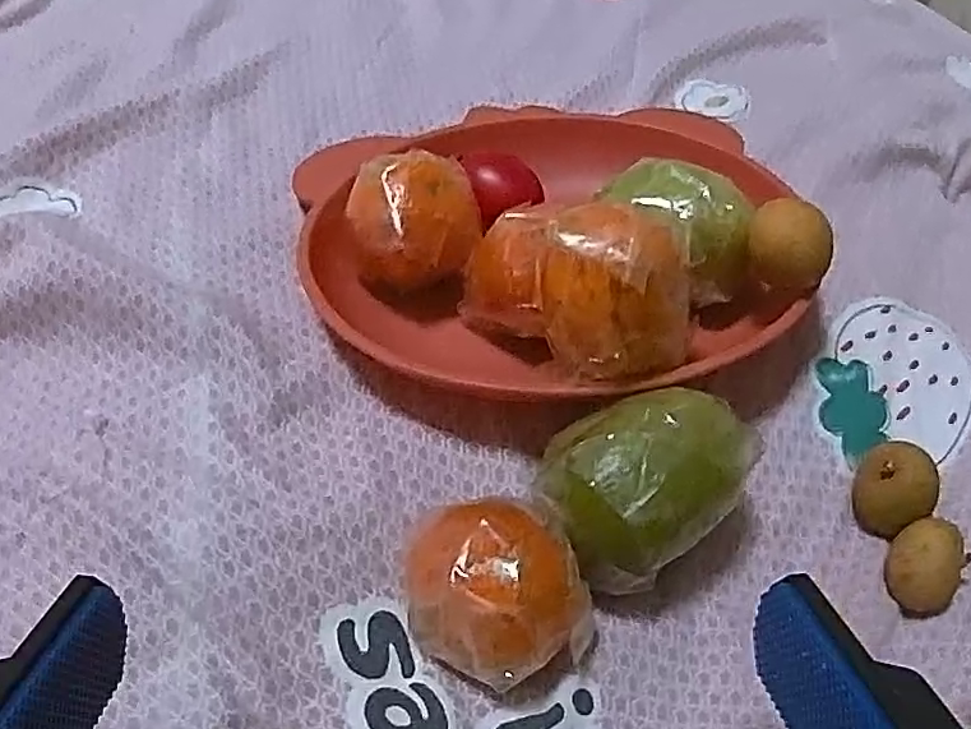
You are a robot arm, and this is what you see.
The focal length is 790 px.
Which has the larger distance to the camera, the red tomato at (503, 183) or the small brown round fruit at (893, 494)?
the red tomato
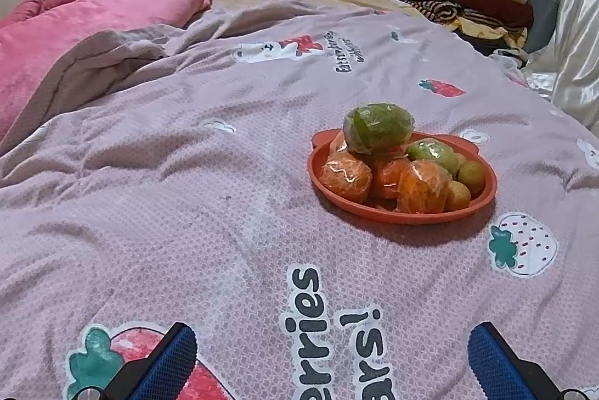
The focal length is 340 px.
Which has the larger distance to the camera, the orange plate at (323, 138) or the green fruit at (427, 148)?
the orange plate
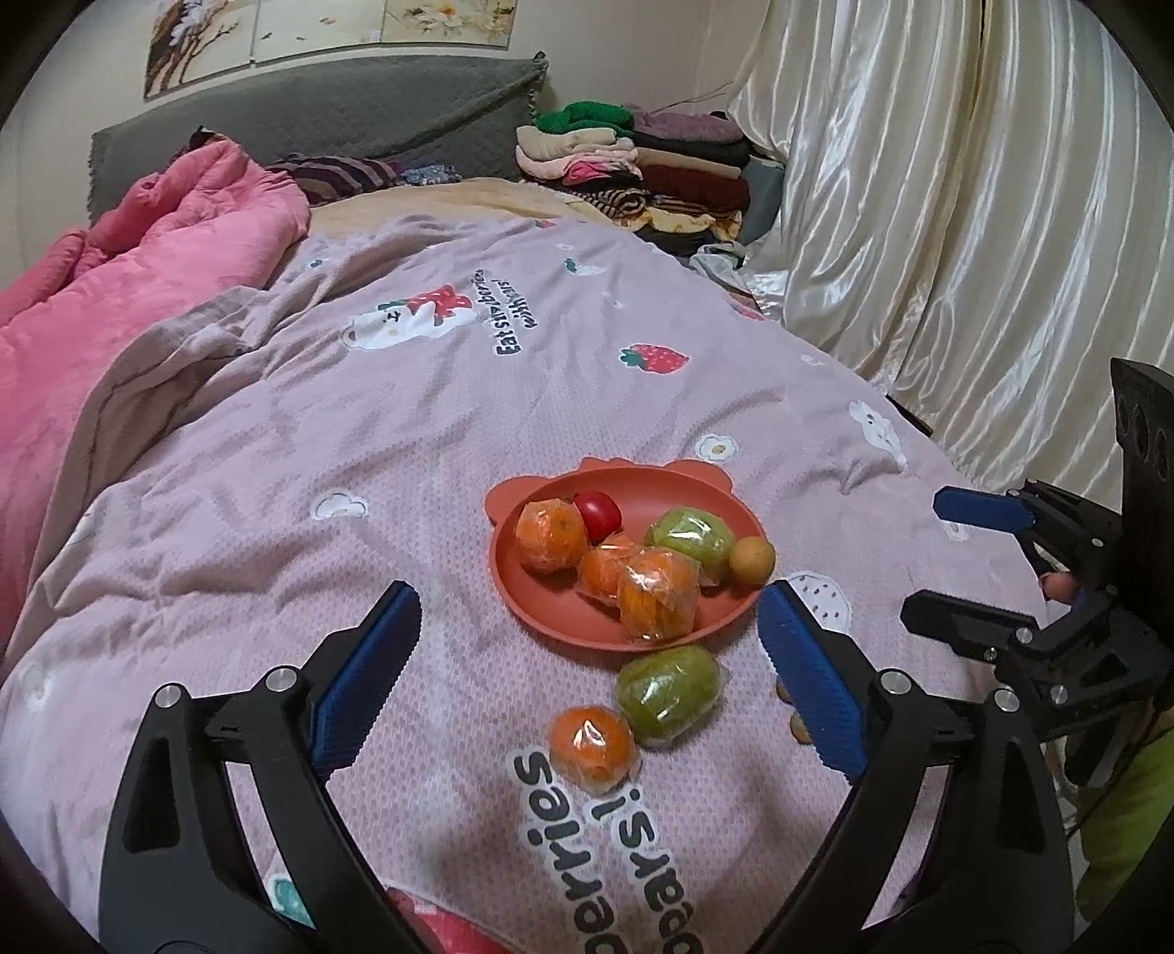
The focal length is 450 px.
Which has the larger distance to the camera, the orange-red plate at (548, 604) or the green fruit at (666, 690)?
the orange-red plate
